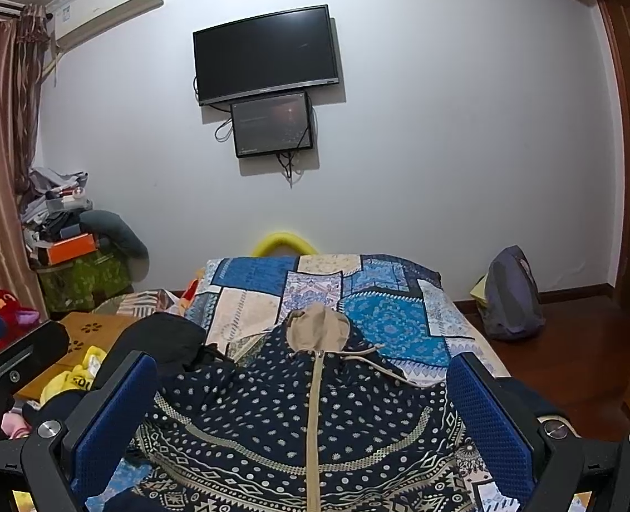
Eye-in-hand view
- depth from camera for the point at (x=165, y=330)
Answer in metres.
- About 0.674 metres
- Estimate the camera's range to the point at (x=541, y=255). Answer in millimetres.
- About 1670 millimetres
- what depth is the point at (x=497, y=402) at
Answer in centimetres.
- About 8.7 centimetres
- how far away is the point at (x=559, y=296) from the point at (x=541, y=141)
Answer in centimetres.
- About 92.7 centimetres
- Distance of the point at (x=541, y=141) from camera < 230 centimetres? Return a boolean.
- True
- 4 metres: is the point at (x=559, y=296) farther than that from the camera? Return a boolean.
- False
